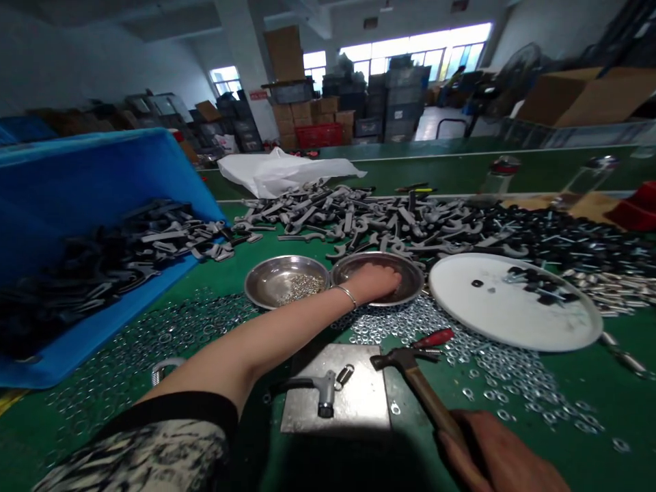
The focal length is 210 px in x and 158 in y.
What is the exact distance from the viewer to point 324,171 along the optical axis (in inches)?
38.49

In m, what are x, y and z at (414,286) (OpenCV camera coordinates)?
(0.177, 0.113, 0.440)

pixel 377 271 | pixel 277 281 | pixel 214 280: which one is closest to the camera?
pixel 377 271

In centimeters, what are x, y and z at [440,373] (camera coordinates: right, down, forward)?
(18.0, 27.4, 33.3)

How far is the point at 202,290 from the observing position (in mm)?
519

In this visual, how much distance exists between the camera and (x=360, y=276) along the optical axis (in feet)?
1.31

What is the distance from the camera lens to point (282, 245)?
67.3 centimetres

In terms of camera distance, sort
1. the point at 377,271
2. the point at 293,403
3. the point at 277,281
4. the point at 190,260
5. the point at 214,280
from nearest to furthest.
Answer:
the point at 293,403
the point at 377,271
the point at 277,281
the point at 214,280
the point at 190,260

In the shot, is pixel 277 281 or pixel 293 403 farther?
pixel 277 281

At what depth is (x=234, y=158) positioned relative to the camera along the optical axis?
1103 mm

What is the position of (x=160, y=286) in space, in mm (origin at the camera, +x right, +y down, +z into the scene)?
(-439, 143, 533)

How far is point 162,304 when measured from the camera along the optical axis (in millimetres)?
490

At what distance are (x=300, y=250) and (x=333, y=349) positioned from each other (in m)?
0.37

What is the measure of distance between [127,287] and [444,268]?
0.77 m

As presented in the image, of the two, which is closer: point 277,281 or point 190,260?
point 277,281

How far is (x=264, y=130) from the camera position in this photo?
4041mm

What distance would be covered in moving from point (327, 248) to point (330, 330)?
0.31 metres

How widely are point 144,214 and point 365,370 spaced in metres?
0.76

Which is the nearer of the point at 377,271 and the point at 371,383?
the point at 371,383

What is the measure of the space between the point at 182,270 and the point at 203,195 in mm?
302

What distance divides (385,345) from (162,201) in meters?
0.78

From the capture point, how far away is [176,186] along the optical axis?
1.965ft

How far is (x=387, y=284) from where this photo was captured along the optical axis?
388 millimetres
